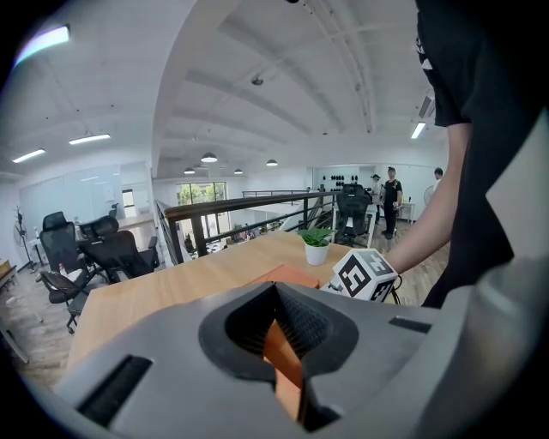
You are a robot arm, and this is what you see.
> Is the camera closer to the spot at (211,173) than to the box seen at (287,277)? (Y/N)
N
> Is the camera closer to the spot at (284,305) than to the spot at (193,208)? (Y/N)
Y
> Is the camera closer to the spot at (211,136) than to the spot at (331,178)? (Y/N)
Y
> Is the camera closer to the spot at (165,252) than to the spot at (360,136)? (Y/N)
Y
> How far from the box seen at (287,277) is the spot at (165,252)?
About 2.78 m
